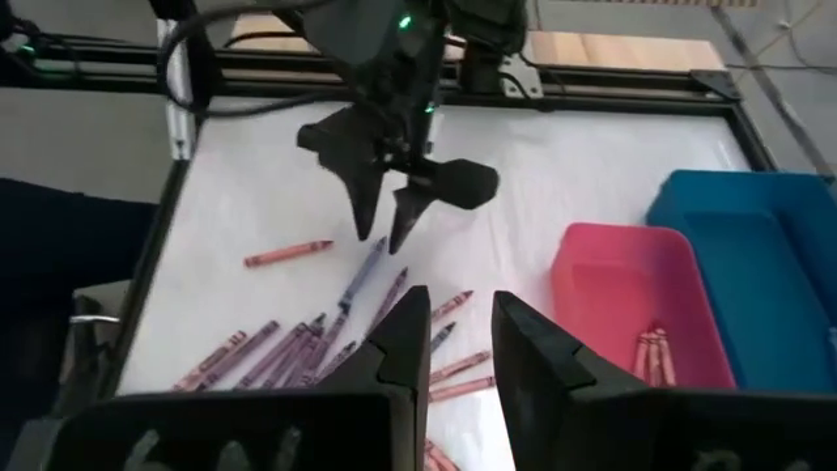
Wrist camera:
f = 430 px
To bring the pink crayon located at (461, 298) to the pink-red crayon located at (311, 247), should the robot move it toward the left or the right side of the image?
Answer: left
Which way must the pink tray located at (625, 274) move to be centred horizontally in the photo, right or left?
Answer: left
In the picture, would the pink tray located at (625, 274) be moved right or left to get to the blue crayon located at (347, 298)?
Answer: left
